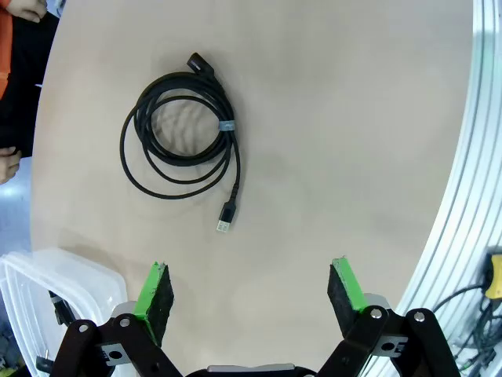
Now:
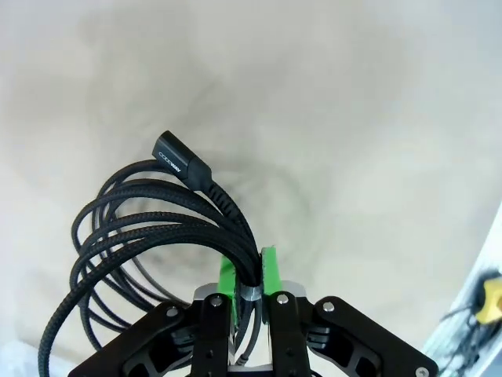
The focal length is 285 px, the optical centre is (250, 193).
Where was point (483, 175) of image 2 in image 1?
[436, 102]
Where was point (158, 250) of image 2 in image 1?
[194, 143]
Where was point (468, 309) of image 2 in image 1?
[479, 288]
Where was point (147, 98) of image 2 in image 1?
[199, 48]
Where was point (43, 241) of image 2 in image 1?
[113, 143]
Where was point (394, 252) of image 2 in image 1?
[364, 156]
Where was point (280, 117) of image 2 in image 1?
[275, 57]
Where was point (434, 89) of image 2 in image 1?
[379, 39]
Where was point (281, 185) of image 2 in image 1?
[276, 97]
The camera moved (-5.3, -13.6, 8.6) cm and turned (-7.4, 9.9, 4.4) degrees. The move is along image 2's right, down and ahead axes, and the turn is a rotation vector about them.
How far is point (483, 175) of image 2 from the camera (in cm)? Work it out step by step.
Match in image 1: (436, 102)
Lens distortion: too large to triangulate
Depth by eye ≈ 19.2 cm
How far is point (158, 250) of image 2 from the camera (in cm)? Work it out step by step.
Match in image 1: (194, 143)
Lens distortion: small
Without the rotation = (194, 143) rotated by (7.4, -9.9, -4.4) degrees = (132, 107)
Parallax in y = 107 - 250 = -143 px
Pixels from centre = 107 - 193 = -86 px
Depth = (focal length × move down - pixels from centre × move ahead) / parallax = (285 × (-13.6) - (-86) × 8.6) / (-143) = (-3876 - (-739.6)) / (-143) = -3136.4 / (-143) = 21.9 cm
